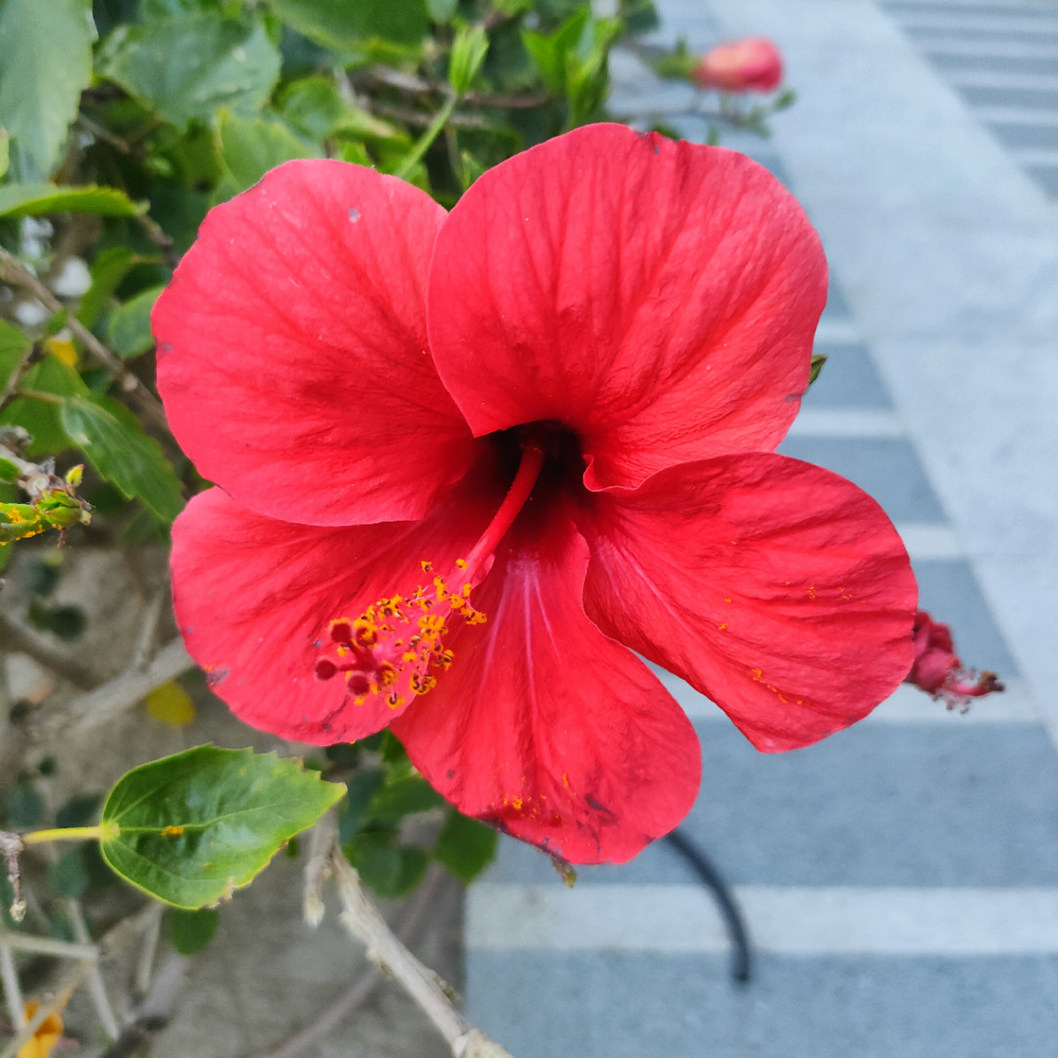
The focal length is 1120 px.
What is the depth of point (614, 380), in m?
0.168
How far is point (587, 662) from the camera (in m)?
0.183
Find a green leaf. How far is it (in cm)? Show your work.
Location: (209, 820)
Opposite edges: (103, 852), (340, 784)
Size in the image = √((340 − 103)² + (852 − 784)²) = 247 px
Real size ≈ 4.2 cm
Distance = focal length × real size ÷ size in the image = 1120 × 4.2 ÷ 247 = 19.0 cm
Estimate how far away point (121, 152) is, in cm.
26.2
